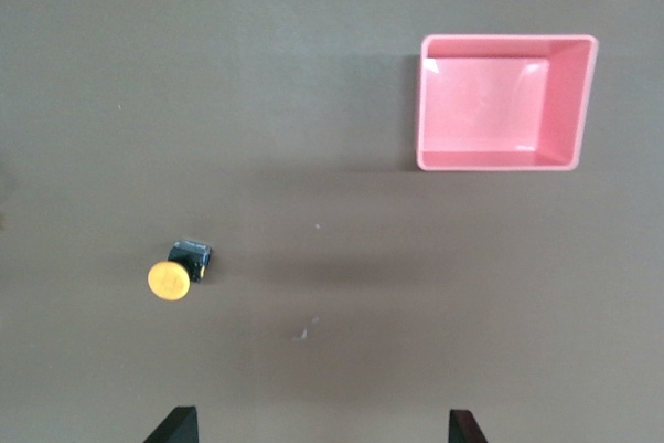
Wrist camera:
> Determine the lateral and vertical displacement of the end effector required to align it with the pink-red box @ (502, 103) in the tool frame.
Right: 16 cm, then up: 19 cm
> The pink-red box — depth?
43 cm
